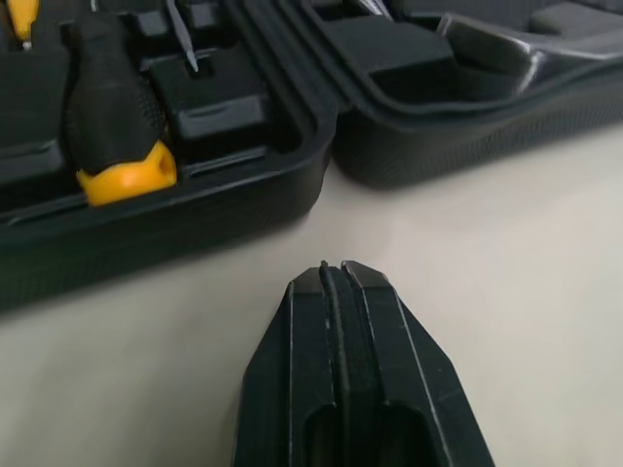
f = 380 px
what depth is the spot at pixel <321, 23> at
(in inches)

Somewhere near 5 inches.

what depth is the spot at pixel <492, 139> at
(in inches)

Somewhere near 4 inches.

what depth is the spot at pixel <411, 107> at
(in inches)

Somewhere near 4 inches.

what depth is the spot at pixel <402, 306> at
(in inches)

Somewhere near 3 inches.

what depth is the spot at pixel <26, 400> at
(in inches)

Somewhere near 3 inches.

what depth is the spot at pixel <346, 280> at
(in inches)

Somewhere near 3 inches.

